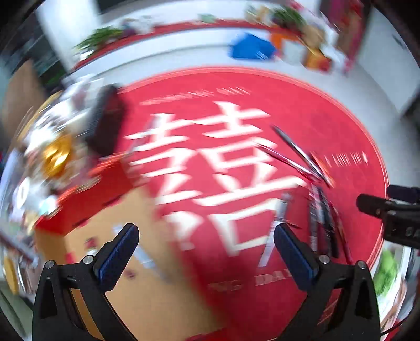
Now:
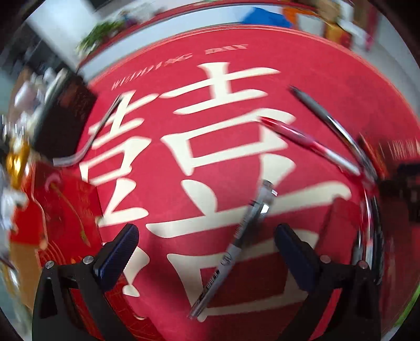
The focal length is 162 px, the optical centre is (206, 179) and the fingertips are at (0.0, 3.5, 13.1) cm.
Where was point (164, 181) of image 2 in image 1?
[206, 174]
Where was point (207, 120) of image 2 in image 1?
[227, 142]
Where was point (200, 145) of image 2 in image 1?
[225, 156]
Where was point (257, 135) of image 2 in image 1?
[256, 153]
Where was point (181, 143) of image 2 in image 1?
[213, 154]
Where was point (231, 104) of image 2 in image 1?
[241, 134]
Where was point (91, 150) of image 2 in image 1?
[138, 151]
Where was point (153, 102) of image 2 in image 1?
[188, 126]
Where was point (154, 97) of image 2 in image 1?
[188, 122]
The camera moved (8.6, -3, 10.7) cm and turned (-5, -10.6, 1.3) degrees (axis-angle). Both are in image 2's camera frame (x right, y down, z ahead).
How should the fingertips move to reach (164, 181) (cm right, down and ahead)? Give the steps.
Same point in image 1: (206, 174)
Lens distortion: small
Without the rotation = (206, 174) rotated by (5, 10.6, -1.3) degrees = (236, 159)
Shift in x = 236 − 164 = 72 px
Pixels from centre = 236 − 206 = 30 px
Depth = (focal length × move right − pixels from centre × move ahead) ÷ shift = (162 × 8.6 − 30 × 10.7) ÷ 72 = (1393.2 − 321) ÷ 72 = 1072.2 ÷ 72 = 14.9 cm
Right of the camera = (x − centre x) × depth ÷ focal length = (164 − 206) × 14.9 ÷ 162 = -3.9 cm
Down from the camera = (y − centre y) × depth ÷ focal length = (181 − 179) × 14.9 ÷ 162 = 0.2 cm
Offset = (right, down, depth) − fingertips = (-3.9, 0.2, 14.9) − (0.0, 3.5, 13.1) = (-3.9, -3.3, 1.8) cm
Would closing now pinch that exact spot? no
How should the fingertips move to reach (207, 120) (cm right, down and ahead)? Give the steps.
Same point in image 1: (227, 142)
Lens distortion: small
Without the rotation = (227, 142) rotated by (5, 10.6, -1.3) degrees = (258, 124)
Shift in x = 258 − 207 = 51 px
Pixels from centre = 258 − 206 = 52 px
Depth = (focal length × move right − pixels from centre × move ahead) ÷ shift = (162 × 8.6 − 52 × 10.7) ÷ 51 = (1393.2 − 556.4) ÷ 51 = 836.8 ÷ 51 = 16.4 cm
Right of the camera ≈ 0.1 cm
Down from the camera ≈ -6.2 cm
Offset = (right, down, depth) − fingertips = (0.1, -6.2, 16.4) − (0.0, 3.5, 13.1) = (0.1, -9.7, 3.3) cm
Would closing now pinch that exact spot? no
